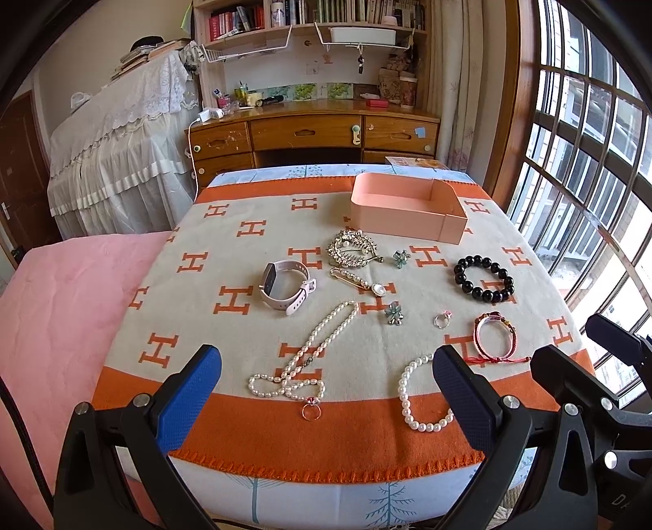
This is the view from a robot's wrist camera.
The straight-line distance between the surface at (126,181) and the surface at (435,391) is 1540 mm.
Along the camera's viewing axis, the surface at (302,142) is 984 mm out.
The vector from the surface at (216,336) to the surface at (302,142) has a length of 980 mm.
